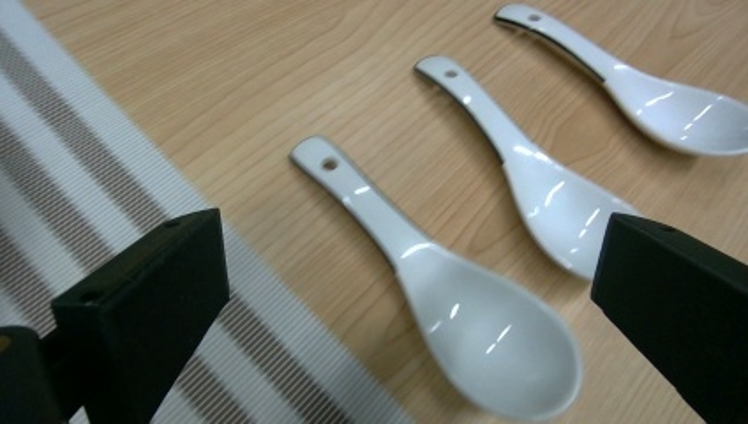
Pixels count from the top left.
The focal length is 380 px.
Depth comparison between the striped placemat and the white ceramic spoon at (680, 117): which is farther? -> white ceramic spoon
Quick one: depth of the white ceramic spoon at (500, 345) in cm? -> 13.0
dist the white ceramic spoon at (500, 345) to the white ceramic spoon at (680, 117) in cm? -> 14.2
